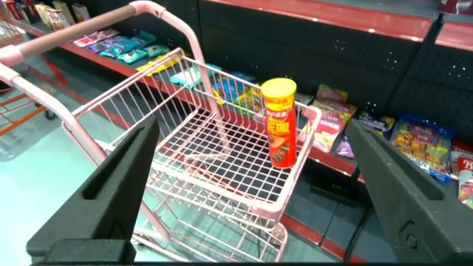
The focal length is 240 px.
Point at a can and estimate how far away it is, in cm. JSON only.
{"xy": [281, 121], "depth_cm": 49.4}
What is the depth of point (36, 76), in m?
2.059
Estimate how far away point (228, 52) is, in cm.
110.4
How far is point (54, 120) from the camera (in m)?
1.630
